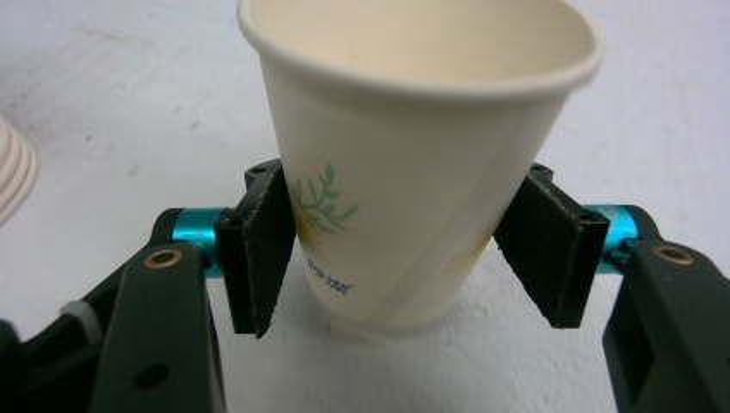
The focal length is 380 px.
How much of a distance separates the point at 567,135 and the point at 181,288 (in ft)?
0.569

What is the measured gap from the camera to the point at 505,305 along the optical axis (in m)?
0.124

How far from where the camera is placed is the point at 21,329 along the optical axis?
11.1 cm

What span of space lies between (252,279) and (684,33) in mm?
294

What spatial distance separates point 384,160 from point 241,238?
32mm

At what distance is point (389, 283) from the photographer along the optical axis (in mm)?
83

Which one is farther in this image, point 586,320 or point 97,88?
point 97,88

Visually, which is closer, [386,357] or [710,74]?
[386,357]

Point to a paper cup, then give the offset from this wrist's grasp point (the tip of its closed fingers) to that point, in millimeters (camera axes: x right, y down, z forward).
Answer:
(414, 155), offset (-1, -15, -53)

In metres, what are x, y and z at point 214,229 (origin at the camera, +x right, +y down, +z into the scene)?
(-0.029, 0.005, 0.073)

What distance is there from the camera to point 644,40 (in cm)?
22.3

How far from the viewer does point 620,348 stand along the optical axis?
71 mm

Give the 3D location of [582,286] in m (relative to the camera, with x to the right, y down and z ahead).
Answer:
(0.044, 0.016, 0.075)

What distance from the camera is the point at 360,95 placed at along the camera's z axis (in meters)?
0.054

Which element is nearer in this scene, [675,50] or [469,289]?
[469,289]

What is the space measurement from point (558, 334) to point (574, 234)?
6.4 cm

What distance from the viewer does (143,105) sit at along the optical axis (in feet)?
0.569

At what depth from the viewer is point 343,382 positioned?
0.357 ft
